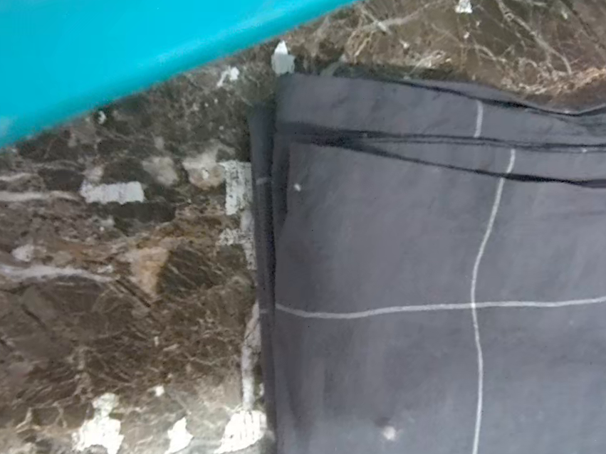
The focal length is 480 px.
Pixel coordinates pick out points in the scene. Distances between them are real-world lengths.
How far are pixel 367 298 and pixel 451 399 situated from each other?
46 mm

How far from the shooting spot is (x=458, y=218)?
0.557 ft

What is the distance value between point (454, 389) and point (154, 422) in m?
0.102

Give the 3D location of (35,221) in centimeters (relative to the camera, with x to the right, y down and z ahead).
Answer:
(-7.8, -0.1, 14.5)

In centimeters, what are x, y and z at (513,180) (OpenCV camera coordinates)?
(7.8, -1.5, 17.6)

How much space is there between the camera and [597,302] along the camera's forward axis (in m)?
0.177

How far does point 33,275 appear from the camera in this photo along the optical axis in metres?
0.144

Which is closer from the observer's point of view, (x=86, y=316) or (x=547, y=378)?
(x=86, y=316)

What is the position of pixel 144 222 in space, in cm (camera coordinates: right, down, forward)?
(-4.9, -0.1, 15.1)

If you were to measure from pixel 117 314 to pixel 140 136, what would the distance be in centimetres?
5.2

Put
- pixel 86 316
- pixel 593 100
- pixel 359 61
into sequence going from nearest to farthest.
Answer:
pixel 86 316
pixel 359 61
pixel 593 100

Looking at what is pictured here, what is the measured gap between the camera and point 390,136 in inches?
6.63

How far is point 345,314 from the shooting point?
162 mm

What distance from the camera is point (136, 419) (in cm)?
14.8

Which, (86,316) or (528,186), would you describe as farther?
(528,186)

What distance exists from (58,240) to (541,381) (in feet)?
0.556

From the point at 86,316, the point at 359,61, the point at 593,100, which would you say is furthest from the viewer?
the point at 593,100

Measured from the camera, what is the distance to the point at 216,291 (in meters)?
0.155

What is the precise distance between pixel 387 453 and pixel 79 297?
0.369 feet

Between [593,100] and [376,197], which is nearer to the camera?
[376,197]

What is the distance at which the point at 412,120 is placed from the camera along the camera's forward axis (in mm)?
170

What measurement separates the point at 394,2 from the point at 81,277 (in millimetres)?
134

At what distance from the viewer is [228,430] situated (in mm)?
154
